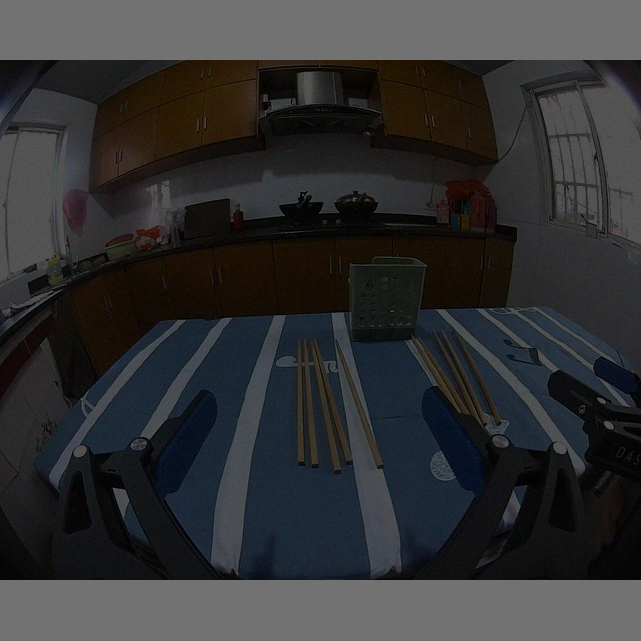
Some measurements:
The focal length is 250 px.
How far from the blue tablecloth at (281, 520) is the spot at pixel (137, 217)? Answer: 2.58 m.
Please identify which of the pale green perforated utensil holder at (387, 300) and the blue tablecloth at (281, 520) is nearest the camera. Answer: The blue tablecloth.
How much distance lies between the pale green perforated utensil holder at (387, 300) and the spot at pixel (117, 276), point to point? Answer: 1.78 m.
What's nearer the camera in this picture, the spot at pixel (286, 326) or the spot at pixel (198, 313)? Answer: The spot at pixel (286, 326).
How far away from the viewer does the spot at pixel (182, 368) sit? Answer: 0.37 m.
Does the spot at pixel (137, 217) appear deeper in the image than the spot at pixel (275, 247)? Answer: Yes.
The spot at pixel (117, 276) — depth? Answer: 1.28 m.
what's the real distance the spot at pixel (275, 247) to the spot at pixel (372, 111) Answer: 1.19 m.
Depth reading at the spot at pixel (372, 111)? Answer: 1.21 m.
